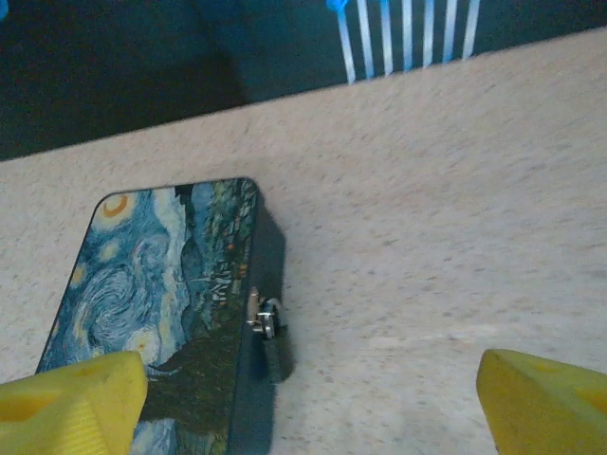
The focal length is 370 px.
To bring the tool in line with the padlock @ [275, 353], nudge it left.
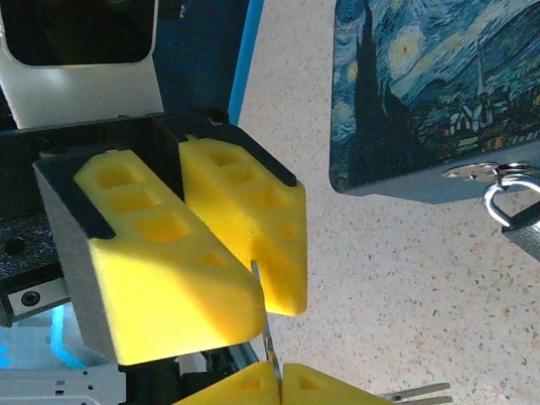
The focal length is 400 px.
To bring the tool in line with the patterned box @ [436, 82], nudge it right.
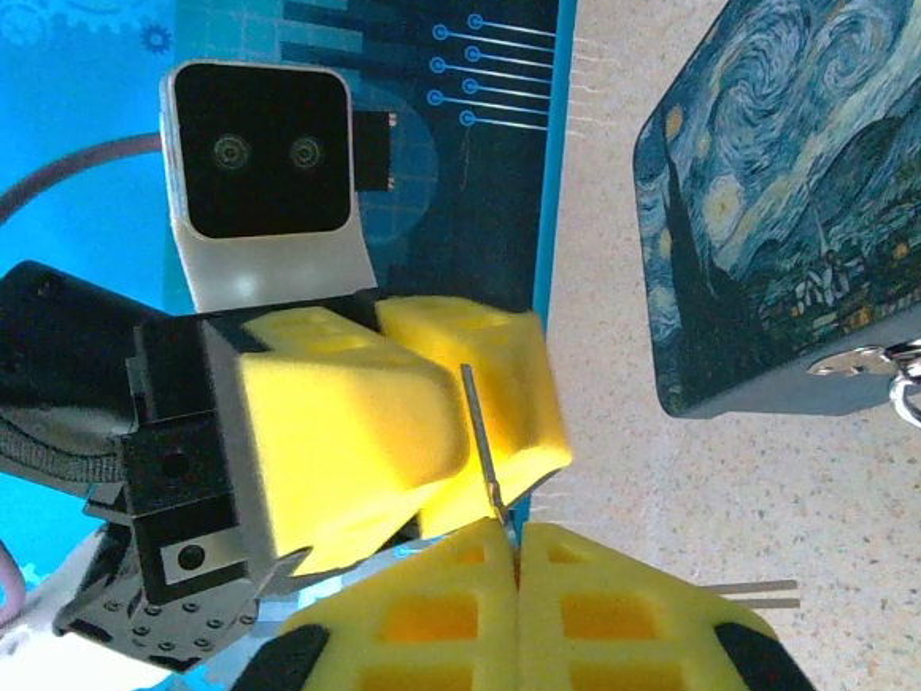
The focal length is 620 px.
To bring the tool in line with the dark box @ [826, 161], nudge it right.
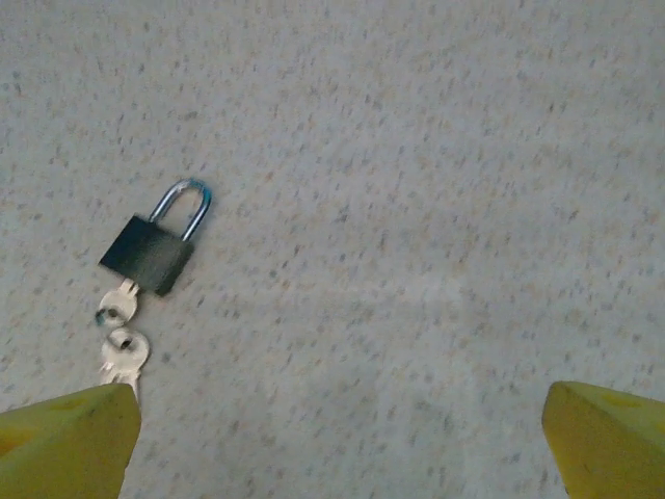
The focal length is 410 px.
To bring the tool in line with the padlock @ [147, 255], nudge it left.
